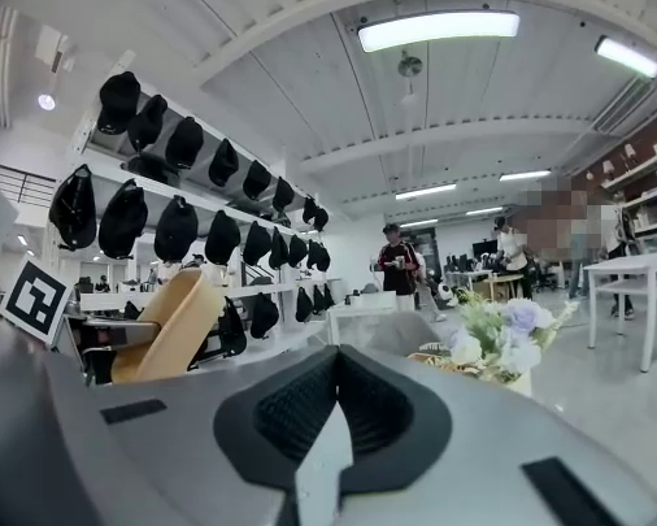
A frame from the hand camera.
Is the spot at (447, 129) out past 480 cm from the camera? Nope.
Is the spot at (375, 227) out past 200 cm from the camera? Yep.
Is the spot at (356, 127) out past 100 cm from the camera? Yep.
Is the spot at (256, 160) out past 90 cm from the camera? Yep.
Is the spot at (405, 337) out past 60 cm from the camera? Yep.
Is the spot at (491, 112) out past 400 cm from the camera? Nope.
